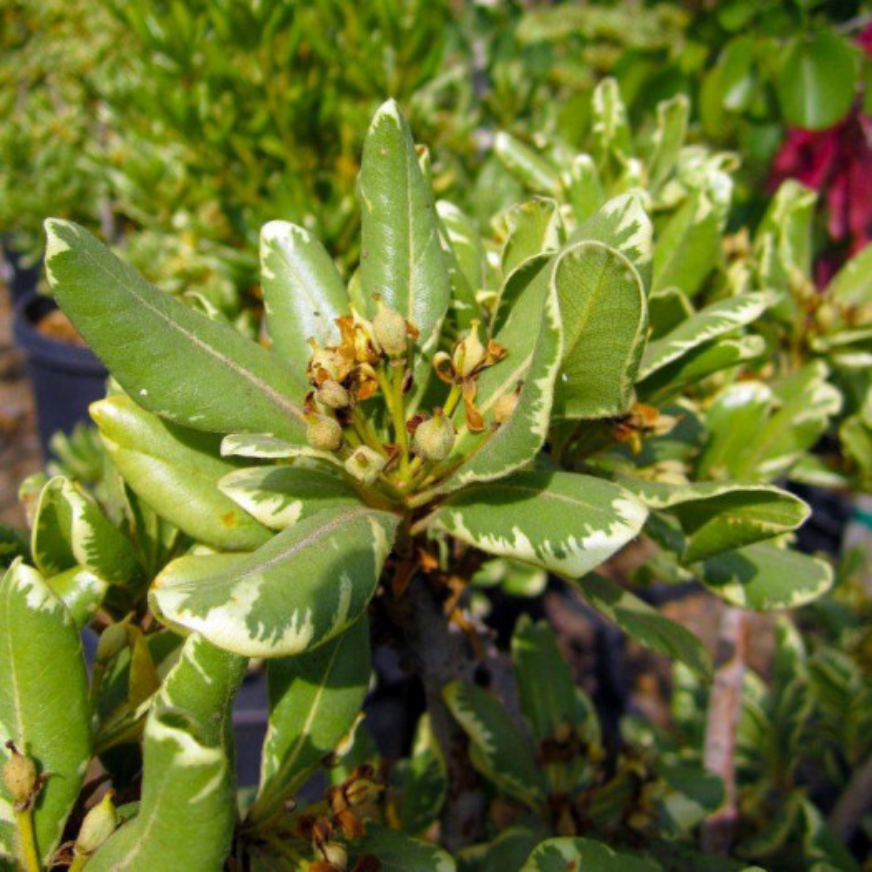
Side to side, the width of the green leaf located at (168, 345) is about 2.2 cm.
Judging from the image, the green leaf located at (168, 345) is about 6.6 cm long.
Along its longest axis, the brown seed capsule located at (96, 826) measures 1.4 cm.
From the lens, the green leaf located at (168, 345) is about 27.2 cm away.
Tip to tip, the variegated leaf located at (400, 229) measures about 5.9 cm.
